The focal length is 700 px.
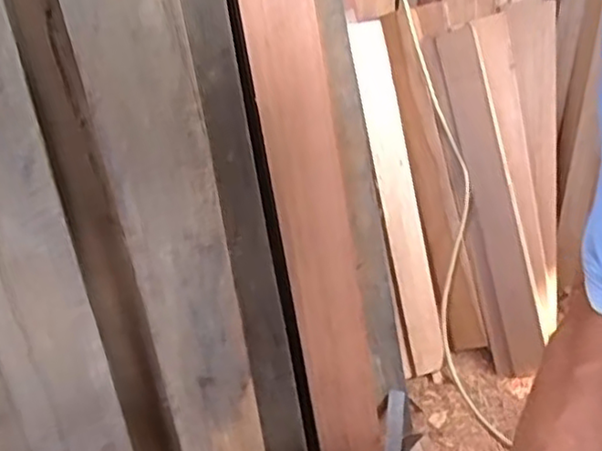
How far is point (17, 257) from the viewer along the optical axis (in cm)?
76.9

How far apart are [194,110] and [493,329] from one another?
85.7 centimetres

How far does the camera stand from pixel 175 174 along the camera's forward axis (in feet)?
2.45

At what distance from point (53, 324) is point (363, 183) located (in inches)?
21.77

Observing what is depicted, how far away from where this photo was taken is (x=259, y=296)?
98.5 cm

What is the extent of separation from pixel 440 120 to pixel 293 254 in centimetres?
48.3

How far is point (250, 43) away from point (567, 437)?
716 millimetres

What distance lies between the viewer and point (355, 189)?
1136mm

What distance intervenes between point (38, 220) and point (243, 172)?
25.8 cm

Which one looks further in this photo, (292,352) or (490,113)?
(490,113)

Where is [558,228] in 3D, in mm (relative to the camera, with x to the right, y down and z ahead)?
(530, 7, 1432)

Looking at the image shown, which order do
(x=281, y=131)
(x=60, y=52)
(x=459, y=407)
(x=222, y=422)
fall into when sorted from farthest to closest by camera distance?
(x=459, y=407)
(x=281, y=131)
(x=222, y=422)
(x=60, y=52)

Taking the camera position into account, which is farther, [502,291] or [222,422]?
[502,291]

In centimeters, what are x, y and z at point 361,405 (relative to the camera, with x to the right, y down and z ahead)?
(10.2, 30.3, 117.3)

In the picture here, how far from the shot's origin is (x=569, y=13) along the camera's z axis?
1.41 m

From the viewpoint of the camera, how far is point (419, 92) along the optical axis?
4.458 feet

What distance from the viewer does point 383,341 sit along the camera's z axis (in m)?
1.18

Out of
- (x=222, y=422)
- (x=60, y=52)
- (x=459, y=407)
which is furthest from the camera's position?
(x=459, y=407)

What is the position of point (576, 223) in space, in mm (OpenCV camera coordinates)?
(586, -5, 1478)

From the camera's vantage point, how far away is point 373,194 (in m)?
1.18

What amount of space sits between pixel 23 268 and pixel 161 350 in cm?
18.4

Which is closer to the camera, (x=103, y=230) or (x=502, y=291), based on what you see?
(x=103, y=230)

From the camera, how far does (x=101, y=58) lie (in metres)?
0.69
